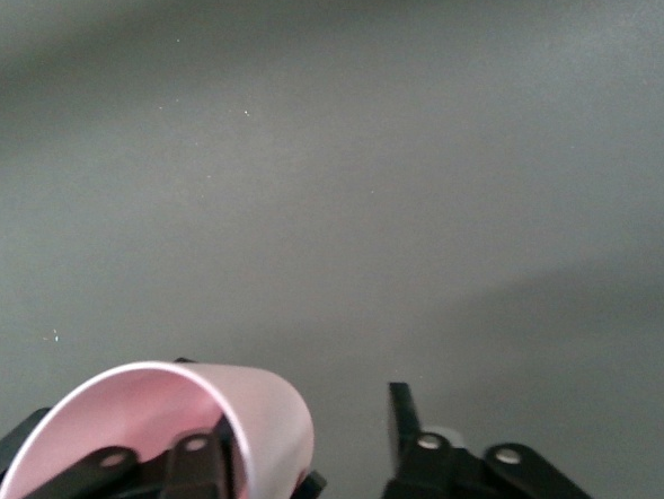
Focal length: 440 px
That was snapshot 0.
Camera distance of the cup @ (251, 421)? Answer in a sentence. Judging by eye, the cup @ (251, 421) is 13.4cm from the camera.
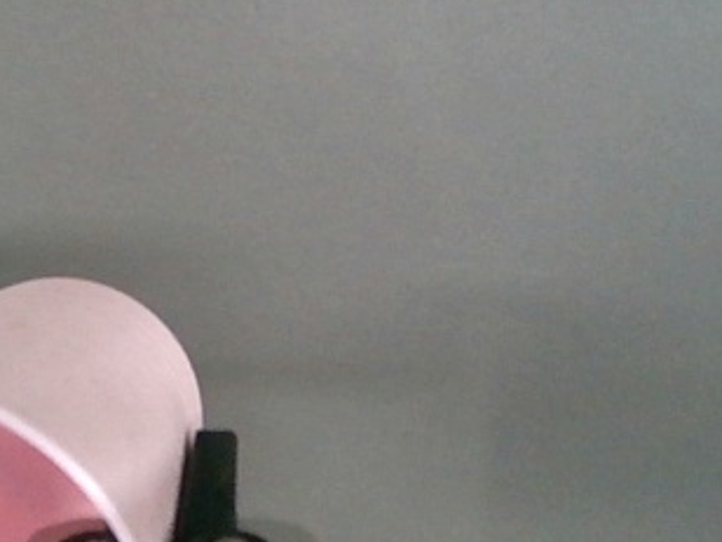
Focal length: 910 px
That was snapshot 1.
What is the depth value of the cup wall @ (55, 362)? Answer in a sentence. The cup wall @ (55, 362) sits 14.2cm from the camera.
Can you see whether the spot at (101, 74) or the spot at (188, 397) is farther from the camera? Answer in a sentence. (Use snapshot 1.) Seen from the camera, of the spot at (101, 74) and the spot at (188, 397) the further one is the spot at (101, 74).
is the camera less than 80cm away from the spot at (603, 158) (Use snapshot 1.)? Yes
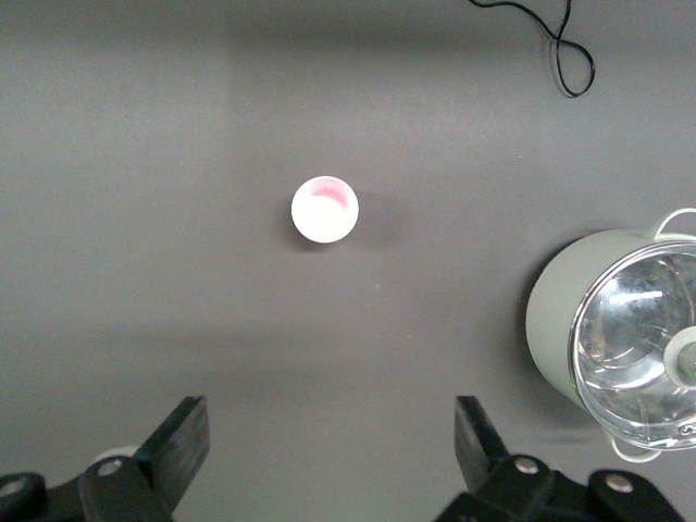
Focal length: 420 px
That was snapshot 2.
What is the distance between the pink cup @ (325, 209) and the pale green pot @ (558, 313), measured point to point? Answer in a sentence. The estimated distance from the pale green pot @ (558, 313) to the pink cup @ (325, 209) is 31.6cm.
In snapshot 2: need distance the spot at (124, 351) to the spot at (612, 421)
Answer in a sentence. The straight-line distance between the spot at (124, 351) and the spot at (612, 421) is 62.7cm.
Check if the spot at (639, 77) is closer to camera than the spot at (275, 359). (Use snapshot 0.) Yes
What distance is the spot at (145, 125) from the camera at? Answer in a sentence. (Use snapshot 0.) The estimated depth of the spot at (145, 125) from the camera is 49.7cm.
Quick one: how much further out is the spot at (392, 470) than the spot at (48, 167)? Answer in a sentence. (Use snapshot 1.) The offset in depth of the spot at (392, 470) relative to the spot at (48, 167) is 4.7cm.
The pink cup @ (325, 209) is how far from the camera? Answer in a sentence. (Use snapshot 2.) The estimated depth of the pink cup @ (325, 209) from the camera is 56.1cm.
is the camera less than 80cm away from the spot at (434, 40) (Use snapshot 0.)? Yes
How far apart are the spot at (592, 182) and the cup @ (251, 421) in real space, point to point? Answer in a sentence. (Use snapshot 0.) The spot at (592, 182) and the cup @ (251, 421) are 41.6cm apart.
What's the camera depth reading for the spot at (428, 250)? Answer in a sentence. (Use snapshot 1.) The spot at (428, 250) is at a depth of 34.4cm.
